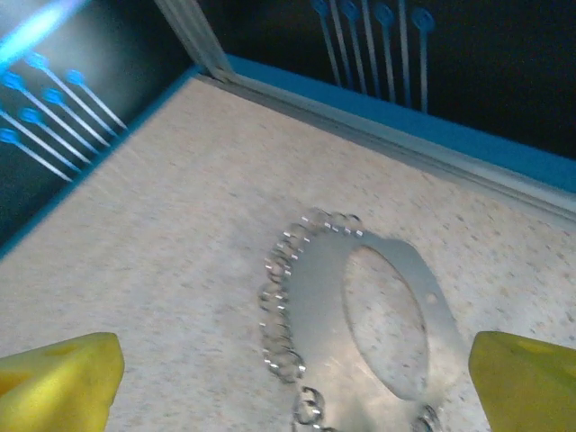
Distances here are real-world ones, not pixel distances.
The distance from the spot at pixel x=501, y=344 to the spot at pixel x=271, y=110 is 0.382 metres.
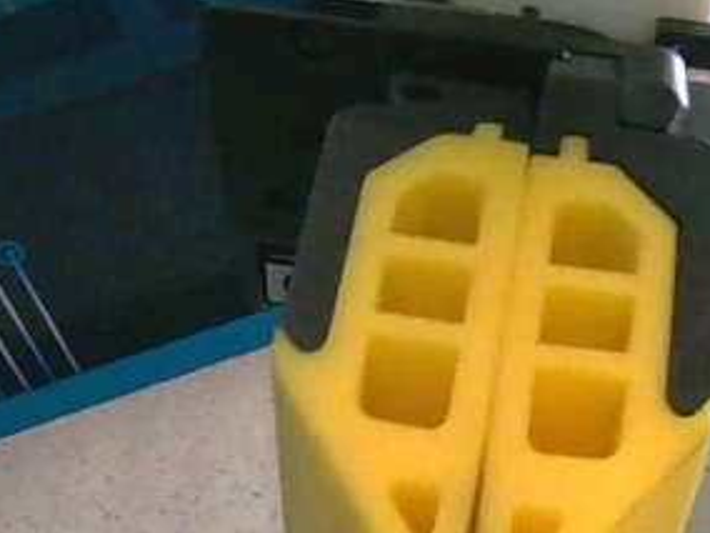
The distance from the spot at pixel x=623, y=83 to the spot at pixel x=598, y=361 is 0.042 metres.
